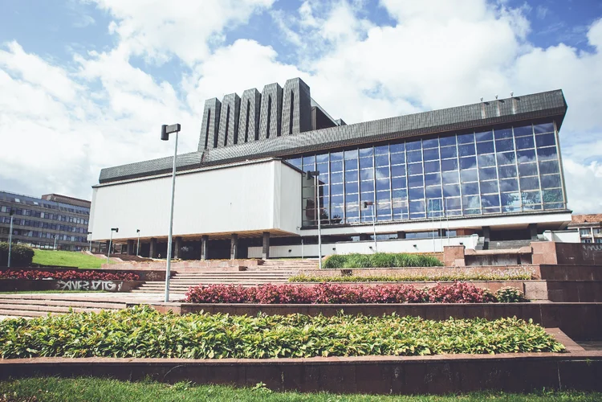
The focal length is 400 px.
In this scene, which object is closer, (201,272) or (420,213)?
(201,272)

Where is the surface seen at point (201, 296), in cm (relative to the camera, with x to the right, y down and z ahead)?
(-290, 276, 1151)

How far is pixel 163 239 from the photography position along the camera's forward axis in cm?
5059

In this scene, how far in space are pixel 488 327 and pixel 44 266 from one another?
95.0ft

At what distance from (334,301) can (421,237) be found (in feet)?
101

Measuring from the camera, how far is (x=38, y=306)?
1472cm

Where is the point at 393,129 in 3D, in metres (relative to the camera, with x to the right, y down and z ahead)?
(9.86, -7.64, 42.19)

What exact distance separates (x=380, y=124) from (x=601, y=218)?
203 feet

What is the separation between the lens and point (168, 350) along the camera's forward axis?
6.59 metres

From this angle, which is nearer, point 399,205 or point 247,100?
point 399,205

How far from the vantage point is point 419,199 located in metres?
40.8

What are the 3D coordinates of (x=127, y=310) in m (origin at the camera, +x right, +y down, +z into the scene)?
(-4.00, 2.52, 9.14)

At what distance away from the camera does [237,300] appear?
11508 mm

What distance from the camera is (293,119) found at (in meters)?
53.9

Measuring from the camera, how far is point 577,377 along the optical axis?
254 inches

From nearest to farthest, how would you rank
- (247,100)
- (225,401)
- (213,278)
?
(225,401), (213,278), (247,100)

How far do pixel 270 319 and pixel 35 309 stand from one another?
1085cm

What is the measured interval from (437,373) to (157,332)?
481cm

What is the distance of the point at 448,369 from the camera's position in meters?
6.33

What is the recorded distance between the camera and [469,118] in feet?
128

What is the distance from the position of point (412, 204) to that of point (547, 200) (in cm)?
1188

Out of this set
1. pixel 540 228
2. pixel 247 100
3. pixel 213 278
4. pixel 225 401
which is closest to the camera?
pixel 225 401

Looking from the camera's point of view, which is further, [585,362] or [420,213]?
[420,213]
